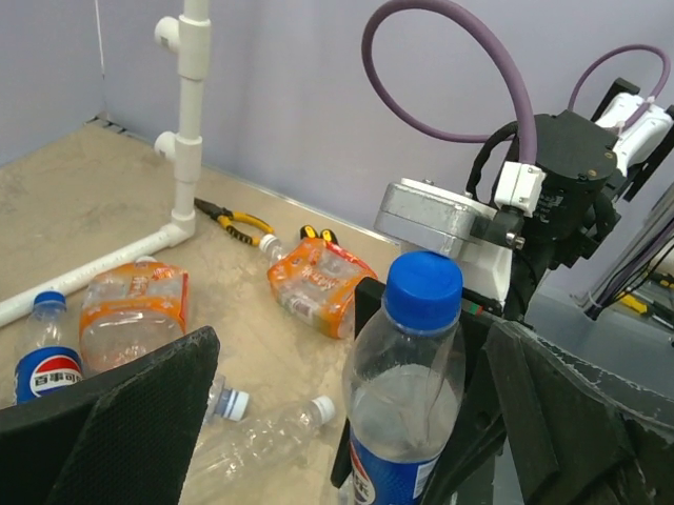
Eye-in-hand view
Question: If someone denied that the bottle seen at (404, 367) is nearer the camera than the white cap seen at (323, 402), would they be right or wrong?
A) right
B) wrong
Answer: B)

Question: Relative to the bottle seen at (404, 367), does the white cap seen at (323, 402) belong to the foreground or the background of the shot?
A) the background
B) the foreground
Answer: A)

